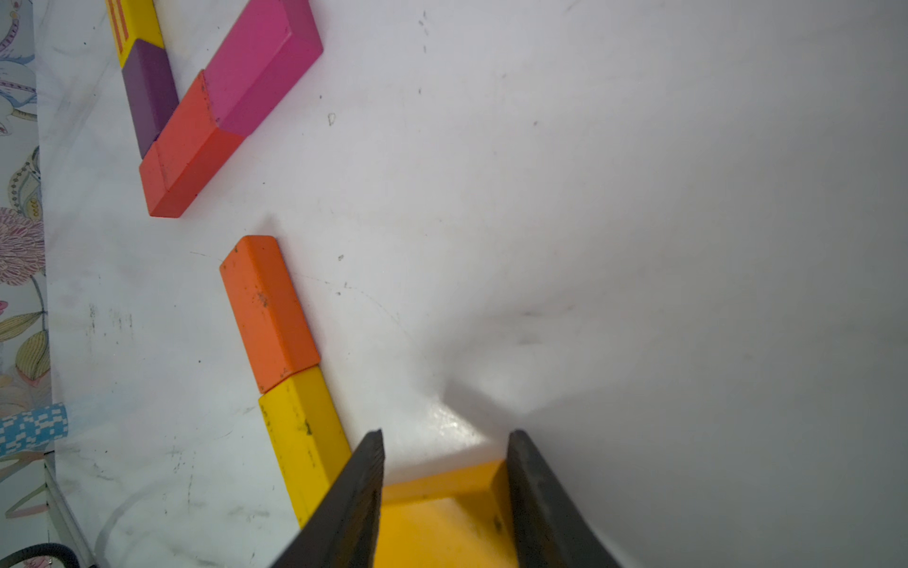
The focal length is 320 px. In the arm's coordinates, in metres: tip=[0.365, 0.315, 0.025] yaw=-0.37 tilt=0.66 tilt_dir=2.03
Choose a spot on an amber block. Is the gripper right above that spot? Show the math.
Amber block: pixel (442, 521)
Spot straight below the gripper: (463, 434)
Error right in the picture ≈ 0.001 m
Error up in the picture ≈ -0.017 m
Picture right, in the arm's axes = (cos(yaw), sin(yaw)) = (cos(-0.37), sin(-0.37)) = (0.932, -0.362)
Picture up, in the arm's axes = (-sin(yaw), cos(yaw)) = (0.362, 0.932)
Move = error right × picture right + error up × picture up = 0.001 × (0.932, -0.362) + (-0.017) × (0.362, 0.932) = (-0.005, -0.016) m
Target = tip + move = (0.365, 0.315) + (-0.005, -0.016) = (0.360, 0.299) m
Length of the move = √((-0.005)² + (-0.016)²) = 0.017 m
Lined up (within 0.02 m)? 0.017 < 0.02, so yes
